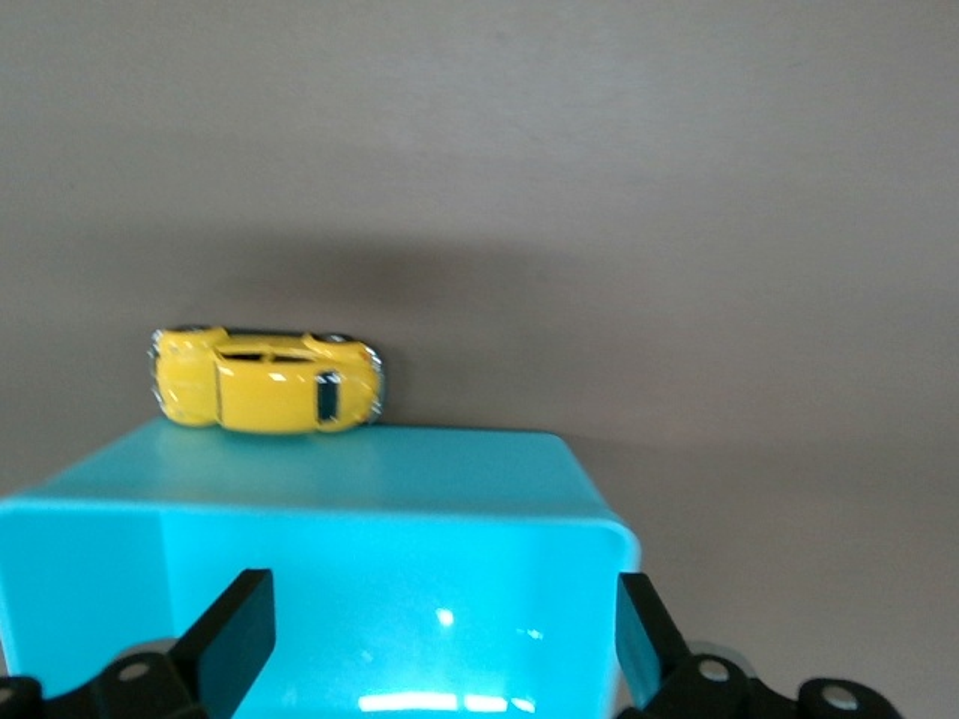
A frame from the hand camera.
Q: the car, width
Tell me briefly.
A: 49 millimeters or so.
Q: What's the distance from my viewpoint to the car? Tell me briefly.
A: Looks like 263 millimeters.
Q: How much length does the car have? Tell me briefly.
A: Maybe 107 millimeters.
